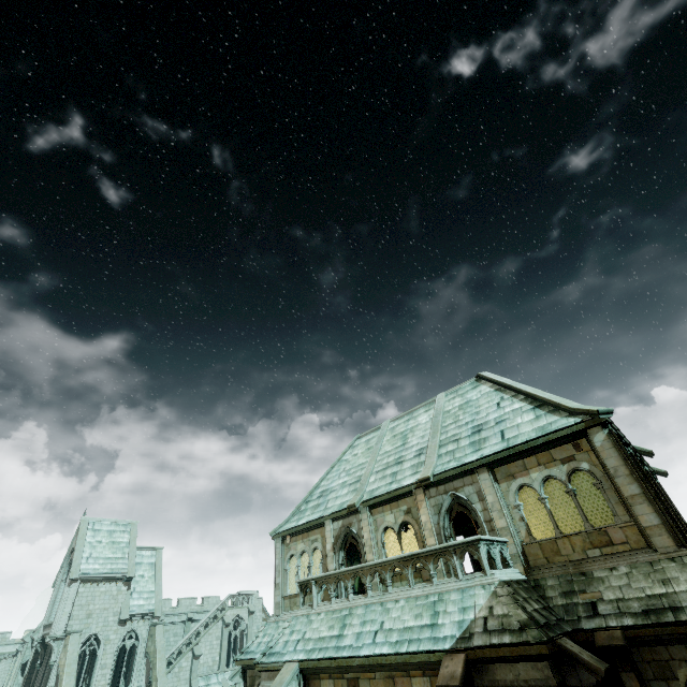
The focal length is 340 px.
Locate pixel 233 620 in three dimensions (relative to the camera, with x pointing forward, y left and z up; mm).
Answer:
(39562, 12672, -31959)

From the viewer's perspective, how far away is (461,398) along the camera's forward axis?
64.8 feet

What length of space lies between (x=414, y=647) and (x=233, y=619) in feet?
132

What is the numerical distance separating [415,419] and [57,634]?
3536 cm

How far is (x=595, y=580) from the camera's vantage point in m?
10.4

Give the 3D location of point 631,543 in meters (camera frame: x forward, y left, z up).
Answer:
(10.43, -8.75, -6.08)

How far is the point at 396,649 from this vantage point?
1047 centimetres

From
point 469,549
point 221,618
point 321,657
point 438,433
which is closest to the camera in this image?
point 469,549

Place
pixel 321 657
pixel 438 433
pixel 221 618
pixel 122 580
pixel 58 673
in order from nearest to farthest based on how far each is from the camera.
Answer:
pixel 321 657 < pixel 438 433 < pixel 58 673 < pixel 122 580 < pixel 221 618

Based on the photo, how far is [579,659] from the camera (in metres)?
8.22

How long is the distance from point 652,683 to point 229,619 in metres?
43.1

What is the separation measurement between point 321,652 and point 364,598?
7.26 ft

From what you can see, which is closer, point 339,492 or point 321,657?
point 321,657

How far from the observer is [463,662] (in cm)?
902

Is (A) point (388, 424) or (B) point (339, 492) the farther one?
(A) point (388, 424)

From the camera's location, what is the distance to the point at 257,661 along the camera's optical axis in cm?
1395

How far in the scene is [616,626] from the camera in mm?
9070

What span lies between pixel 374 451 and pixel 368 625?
9830 mm

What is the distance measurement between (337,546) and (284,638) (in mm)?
4397

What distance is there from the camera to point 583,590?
1032 centimetres

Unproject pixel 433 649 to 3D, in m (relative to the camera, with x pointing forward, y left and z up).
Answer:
(9.76, -2.55, -8.71)

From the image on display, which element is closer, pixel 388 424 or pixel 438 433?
pixel 438 433

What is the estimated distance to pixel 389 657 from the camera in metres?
10.5
